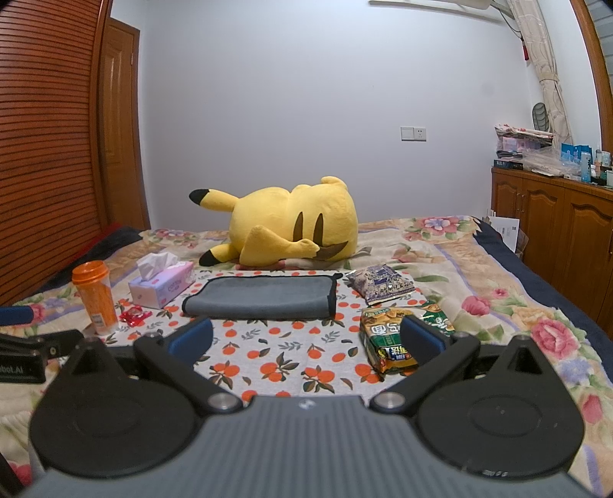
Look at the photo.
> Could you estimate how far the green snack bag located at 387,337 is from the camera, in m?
about 0.380 m
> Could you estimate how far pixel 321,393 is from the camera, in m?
about 0.334 m
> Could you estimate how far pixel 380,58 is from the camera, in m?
about 1.536 m
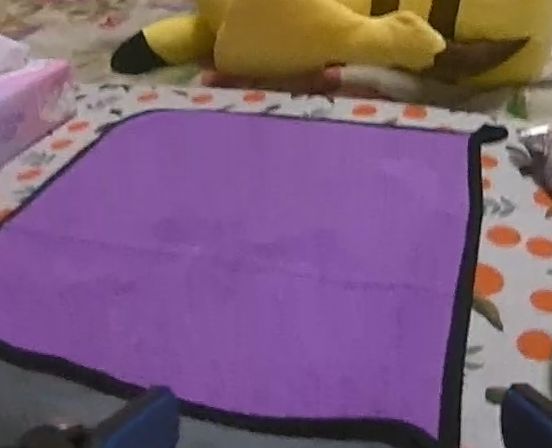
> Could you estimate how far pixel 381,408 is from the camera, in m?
about 0.236 m
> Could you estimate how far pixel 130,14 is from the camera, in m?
about 0.900 m
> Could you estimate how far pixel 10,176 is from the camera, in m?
about 0.442 m
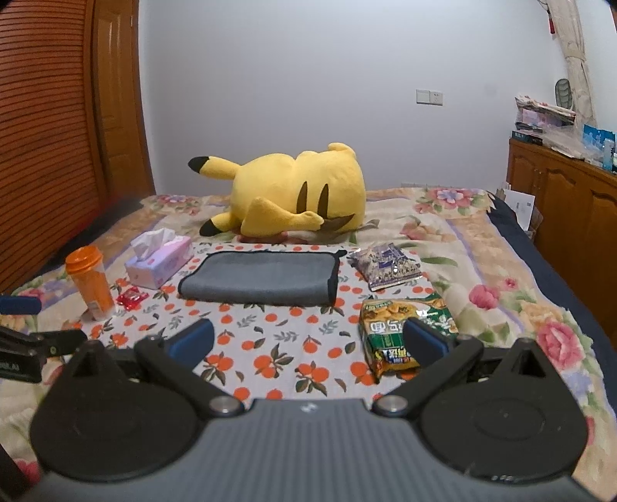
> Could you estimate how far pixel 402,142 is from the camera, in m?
about 1.648 m
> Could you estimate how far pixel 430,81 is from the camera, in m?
about 1.430 m
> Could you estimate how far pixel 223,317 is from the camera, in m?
about 0.474 m
